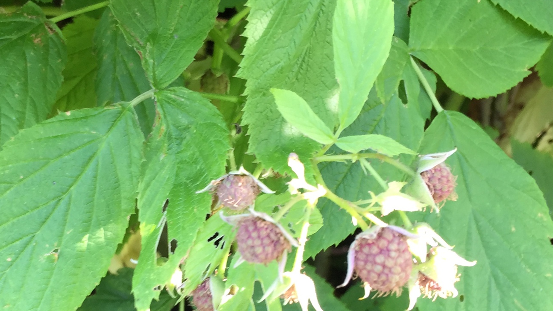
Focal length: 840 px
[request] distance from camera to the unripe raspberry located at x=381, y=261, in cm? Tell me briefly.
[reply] Roughly 16.5cm.
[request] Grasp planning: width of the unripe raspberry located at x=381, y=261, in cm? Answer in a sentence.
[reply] I'd estimate 1.4cm.
